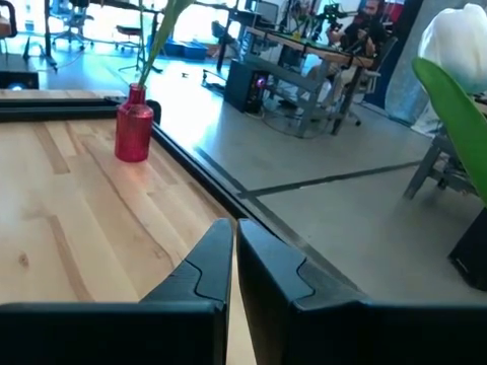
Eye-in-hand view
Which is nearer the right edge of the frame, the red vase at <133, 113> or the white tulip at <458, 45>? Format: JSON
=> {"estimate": "the white tulip"}
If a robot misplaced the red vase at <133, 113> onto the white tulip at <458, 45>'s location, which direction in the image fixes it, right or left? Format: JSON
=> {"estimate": "left"}
